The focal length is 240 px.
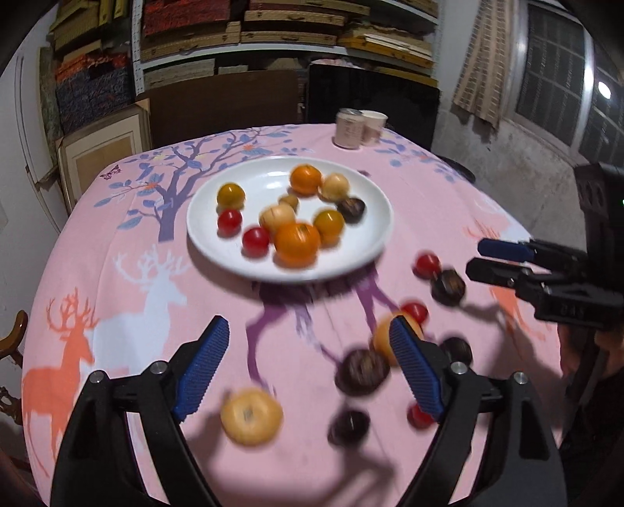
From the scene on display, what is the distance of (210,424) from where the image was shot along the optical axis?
0.461 ft

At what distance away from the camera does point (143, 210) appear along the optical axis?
0.314 m

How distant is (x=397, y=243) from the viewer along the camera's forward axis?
299mm

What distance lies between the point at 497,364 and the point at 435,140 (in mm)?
1876

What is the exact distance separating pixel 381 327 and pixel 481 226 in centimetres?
31.8

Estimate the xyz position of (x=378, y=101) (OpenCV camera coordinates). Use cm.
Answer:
(43.0, -95.9, 120.6)

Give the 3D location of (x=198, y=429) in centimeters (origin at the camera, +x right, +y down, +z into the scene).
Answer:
(-8.4, 13.2, 13.4)

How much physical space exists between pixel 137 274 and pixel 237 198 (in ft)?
0.519

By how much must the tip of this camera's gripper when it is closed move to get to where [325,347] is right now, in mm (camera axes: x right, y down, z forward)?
(15, 44, 68)

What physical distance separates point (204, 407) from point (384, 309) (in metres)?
0.190

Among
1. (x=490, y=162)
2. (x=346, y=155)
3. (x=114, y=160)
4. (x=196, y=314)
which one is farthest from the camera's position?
(x=490, y=162)

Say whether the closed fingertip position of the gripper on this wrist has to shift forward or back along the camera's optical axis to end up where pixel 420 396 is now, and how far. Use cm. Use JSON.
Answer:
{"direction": "back", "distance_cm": 5.8}

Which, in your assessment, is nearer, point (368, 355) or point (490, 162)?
point (368, 355)

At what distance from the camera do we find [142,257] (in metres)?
0.248

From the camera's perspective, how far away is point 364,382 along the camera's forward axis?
0.526 ft

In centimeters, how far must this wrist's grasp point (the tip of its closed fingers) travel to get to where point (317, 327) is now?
8.8

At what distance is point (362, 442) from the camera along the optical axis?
0.140 meters

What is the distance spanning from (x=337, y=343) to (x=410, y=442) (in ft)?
0.374

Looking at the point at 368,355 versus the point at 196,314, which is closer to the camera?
the point at 368,355

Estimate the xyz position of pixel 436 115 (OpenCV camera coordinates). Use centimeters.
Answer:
(96.4, -106.6, 138.8)

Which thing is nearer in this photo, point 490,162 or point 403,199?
point 403,199

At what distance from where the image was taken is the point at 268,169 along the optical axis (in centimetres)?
37.0

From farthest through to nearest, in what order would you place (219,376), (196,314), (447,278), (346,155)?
(346,155) > (447,278) > (196,314) > (219,376)

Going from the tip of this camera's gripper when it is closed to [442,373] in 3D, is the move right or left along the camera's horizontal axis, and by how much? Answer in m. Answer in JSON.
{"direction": "right", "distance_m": 0.048}

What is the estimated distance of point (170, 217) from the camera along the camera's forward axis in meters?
0.304

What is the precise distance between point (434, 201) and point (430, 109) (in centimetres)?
150.9

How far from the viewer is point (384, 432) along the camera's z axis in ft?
0.478
